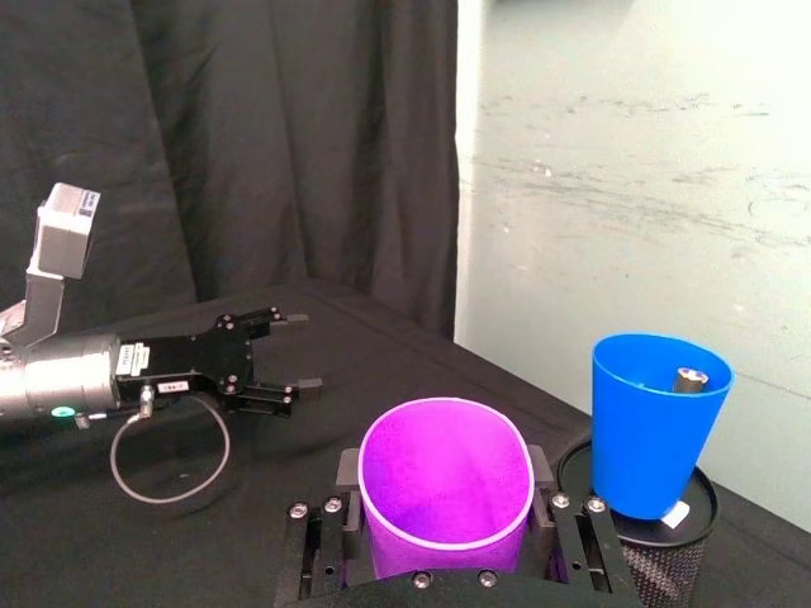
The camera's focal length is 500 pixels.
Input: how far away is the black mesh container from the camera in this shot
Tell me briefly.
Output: 9.7 inches from the camera.
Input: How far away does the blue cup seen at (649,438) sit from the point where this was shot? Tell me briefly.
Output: 8.9 inches from the camera.
